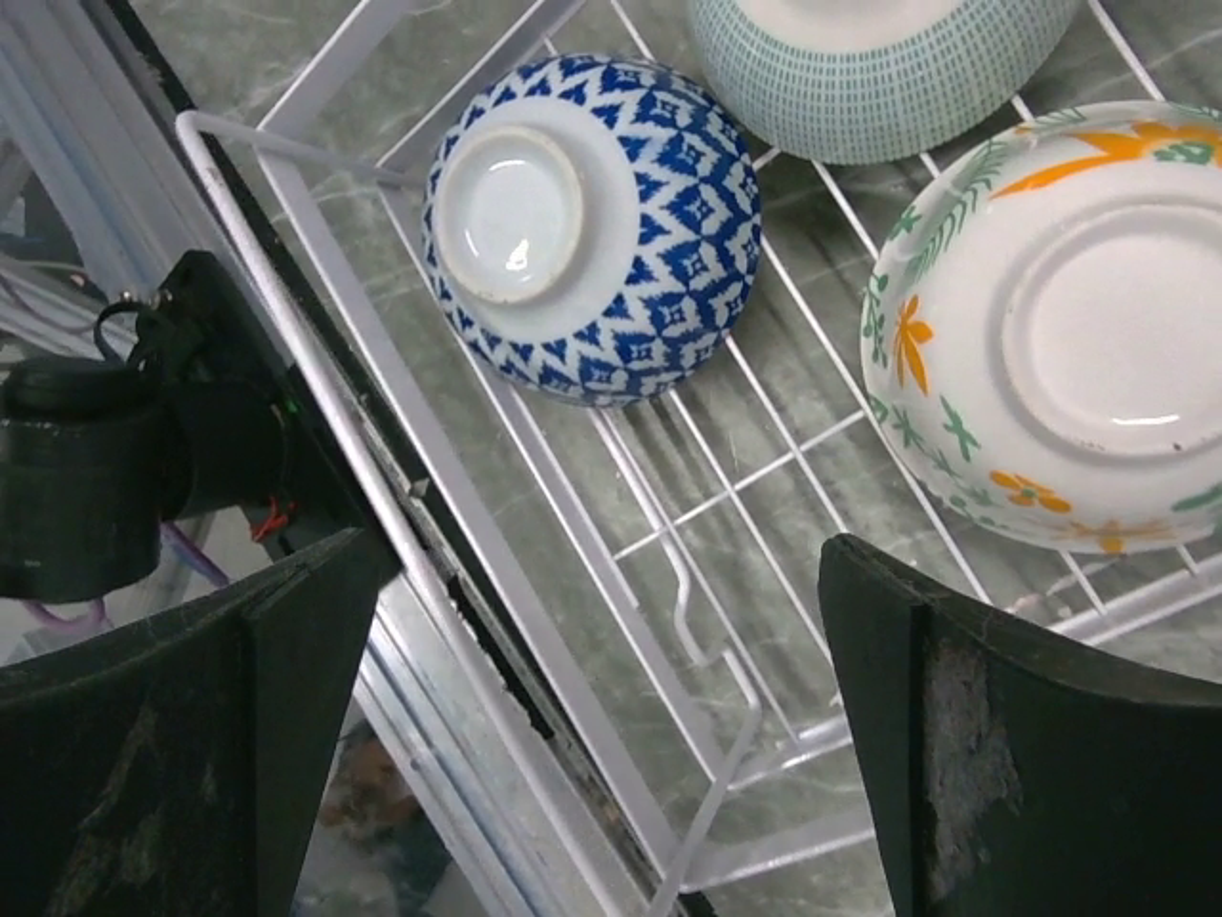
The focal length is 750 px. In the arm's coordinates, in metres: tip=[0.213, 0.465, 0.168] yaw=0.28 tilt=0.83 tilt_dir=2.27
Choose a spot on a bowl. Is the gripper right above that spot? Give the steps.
Bowl: pixel (1041, 329)
Spot straight below the gripper: (781, 444)
Gap right in the picture ≈ 0.078 m
Gap up in the picture ≈ 0.041 m
Picture right, in the arm's axes = (cos(yaw), sin(yaw)) = (cos(0.28), sin(0.28)) = (0.961, 0.276)
Picture up, in the arm's axes = (-sin(yaw), cos(yaw)) = (-0.276, 0.961)
Move = gap right × picture right + gap up × picture up = 0.078 × (0.961, 0.276) + 0.041 × (-0.276, 0.961) = (0.064, 0.061) m
Target = tip + move = (0.213, 0.465) + (0.064, 0.061) = (0.277, 0.526) m
Distance to move = √(0.064² + 0.061²) = 0.088 m
Lined up (within 0.02 m)? 0.088 ≥ 0.02, so no
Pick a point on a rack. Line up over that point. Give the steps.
Rack: pixel (1104, 600)
Spot straight below the gripper: (781, 444)
Gap right in the picture ≈ 0.113 m
Gap up in the picture ≈ -0.049 m
Picture right, in the arm's axes = (cos(yaw), sin(yaw)) = (cos(0.28), sin(0.28)) = (0.961, 0.276)
Picture up, in the arm's axes = (-sin(yaw), cos(yaw)) = (-0.276, 0.961)
Move = gap right × picture right + gap up × picture up = 0.113 × (0.961, 0.276) + (-0.049) × (-0.276, 0.961) = (0.122, -0.016) m
Target = tip + move = (0.213, 0.465) + (0.122, -0.016) = (0.335, 0.449) m
Distance to move = √(0.122² + (-0.016)²) = 0.123 m
Lined up to begin with (within 0.02 m)? 0.123 ≥ 0.02, so no
